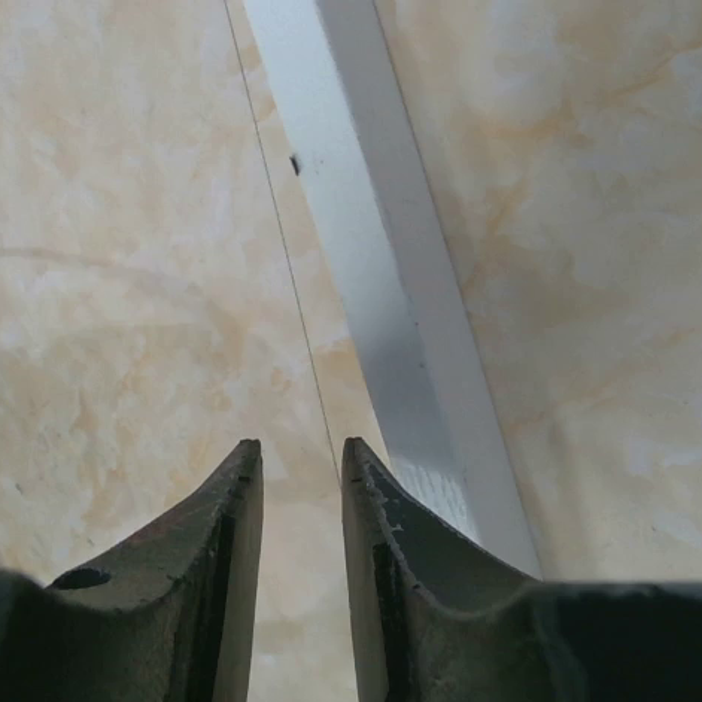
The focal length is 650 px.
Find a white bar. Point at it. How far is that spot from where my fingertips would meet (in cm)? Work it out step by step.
Where the fingertips would meet: at (302, 451), depth ~ 14.9 cm
White bar: at (321, 40), depth ~ 14.4 cm
Ahead = object depth - fingertip depth = 14.4 - 14.9 = -0.5 cm
Right of the fingertips ~ 0.4 cm
Down from the fingertips ~ -9.2 cm
Total distance = sqrt(ahead**2 + right**2 + down**2) = sqrt((-0.5)**2 + 0.4**2 + (-9.2)**2) = 9.2 cm
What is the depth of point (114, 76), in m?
0.206
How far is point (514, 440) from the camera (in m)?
0.162
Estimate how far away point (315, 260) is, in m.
0.182
